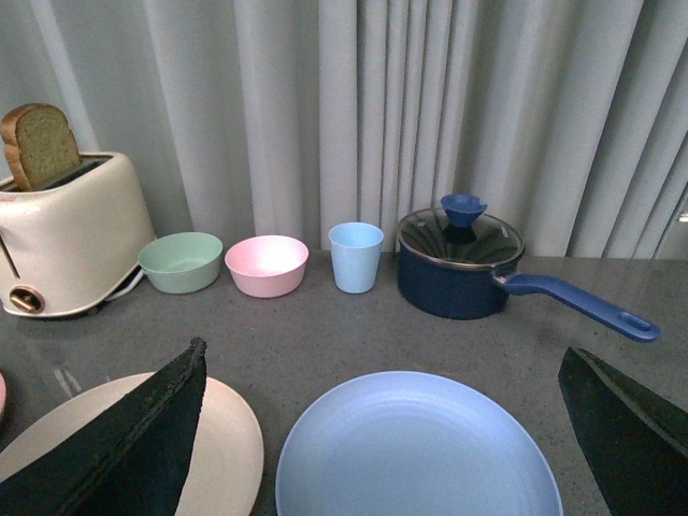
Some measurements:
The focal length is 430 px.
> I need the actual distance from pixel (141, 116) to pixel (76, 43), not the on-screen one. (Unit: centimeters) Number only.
11.8
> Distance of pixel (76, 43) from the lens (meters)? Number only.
0.565
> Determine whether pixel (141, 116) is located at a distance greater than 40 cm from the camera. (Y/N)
Y
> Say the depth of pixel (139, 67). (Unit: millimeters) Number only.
606
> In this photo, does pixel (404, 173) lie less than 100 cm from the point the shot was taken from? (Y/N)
Y
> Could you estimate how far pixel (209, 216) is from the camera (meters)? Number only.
0.702
